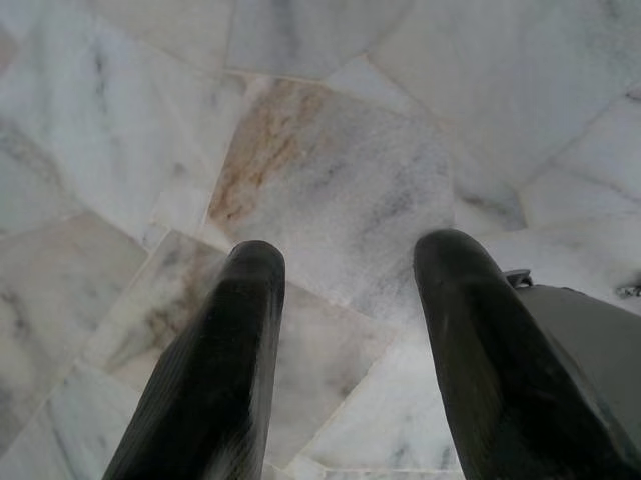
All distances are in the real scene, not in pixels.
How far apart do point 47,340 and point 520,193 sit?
36.53 inches

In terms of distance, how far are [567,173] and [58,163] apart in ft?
2.949

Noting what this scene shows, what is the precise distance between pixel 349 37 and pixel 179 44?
0.296 meters

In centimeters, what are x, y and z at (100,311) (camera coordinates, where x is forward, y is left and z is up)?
(79.2, 43.5, -14.1)

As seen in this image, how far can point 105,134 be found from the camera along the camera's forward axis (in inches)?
29.64

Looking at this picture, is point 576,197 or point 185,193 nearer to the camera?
point 576,197

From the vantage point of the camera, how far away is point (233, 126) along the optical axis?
0.689 meters

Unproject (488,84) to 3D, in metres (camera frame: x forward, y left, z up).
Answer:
(0.609, -0.248, 0.234)

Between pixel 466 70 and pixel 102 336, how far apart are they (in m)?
0.810

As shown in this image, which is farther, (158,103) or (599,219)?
(158,103)

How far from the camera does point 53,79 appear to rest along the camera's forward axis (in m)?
0.790

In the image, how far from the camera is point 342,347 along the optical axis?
0.677 meters

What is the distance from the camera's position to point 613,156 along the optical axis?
58.3 cm

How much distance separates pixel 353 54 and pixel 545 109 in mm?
302

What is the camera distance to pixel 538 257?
0.610m

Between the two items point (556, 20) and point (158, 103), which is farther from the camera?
point (158, 103)

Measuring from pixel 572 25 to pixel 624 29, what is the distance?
6.8 cm

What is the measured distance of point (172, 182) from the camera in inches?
28.34

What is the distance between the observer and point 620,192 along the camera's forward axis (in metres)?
0.584

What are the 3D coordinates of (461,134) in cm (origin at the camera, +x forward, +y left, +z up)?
(61.8, -21.0, 16.0)

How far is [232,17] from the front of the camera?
68.1 cm
